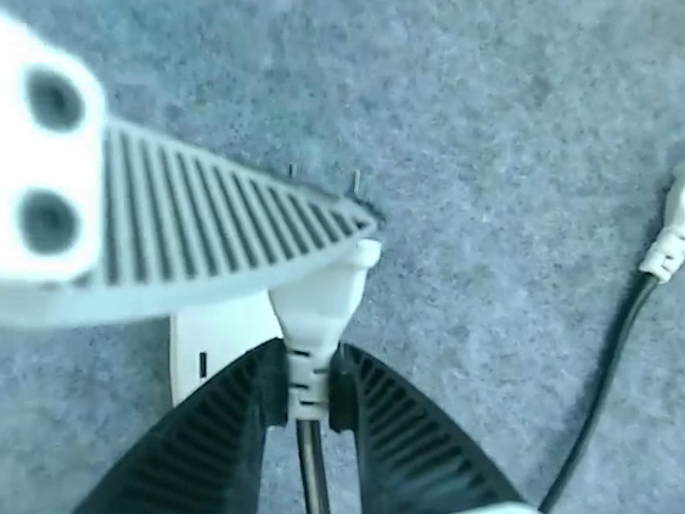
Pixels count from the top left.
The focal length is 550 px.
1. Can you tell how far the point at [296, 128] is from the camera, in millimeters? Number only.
174
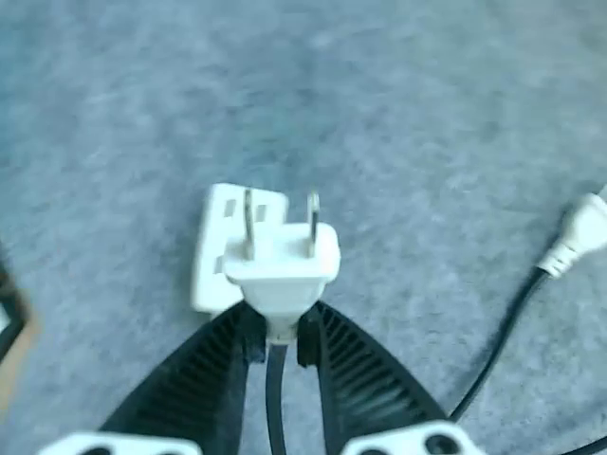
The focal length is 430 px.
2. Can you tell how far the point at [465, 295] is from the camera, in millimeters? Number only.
188
